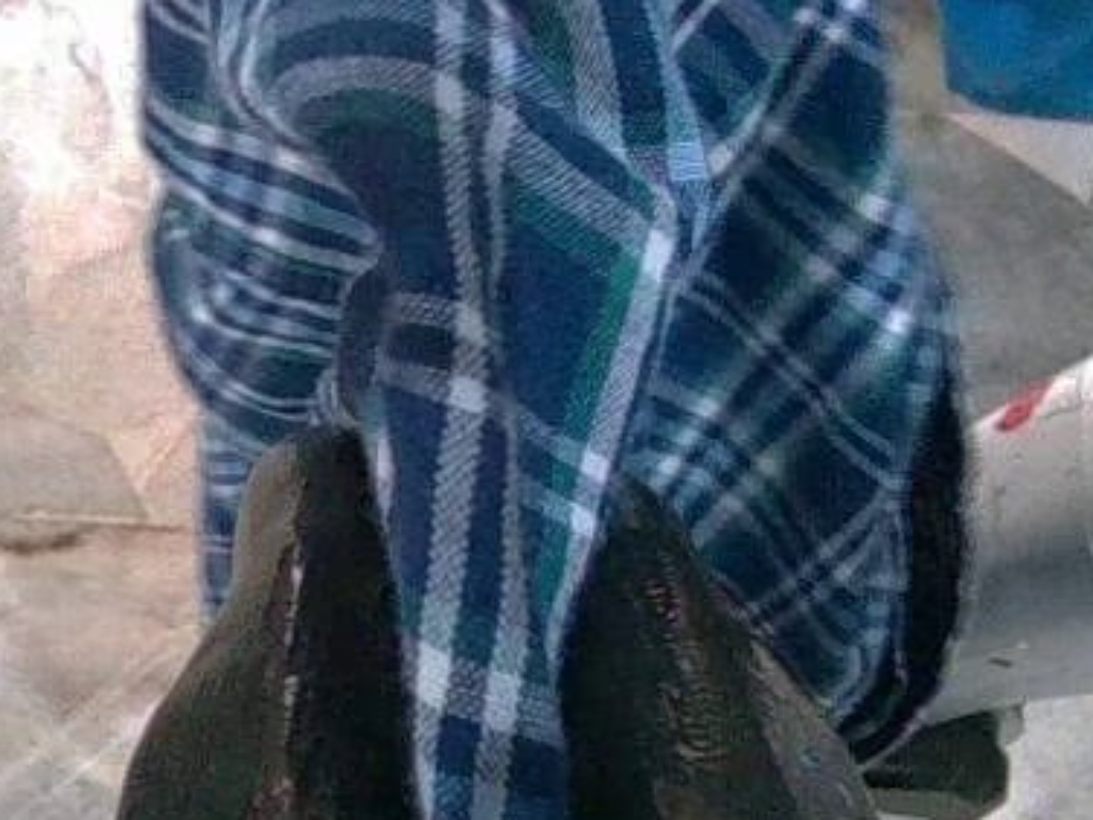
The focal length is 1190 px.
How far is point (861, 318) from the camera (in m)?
0.119
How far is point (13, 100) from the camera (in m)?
1.189
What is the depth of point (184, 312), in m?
0.134
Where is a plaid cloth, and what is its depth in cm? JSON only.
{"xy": [533, 205], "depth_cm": 6.8}
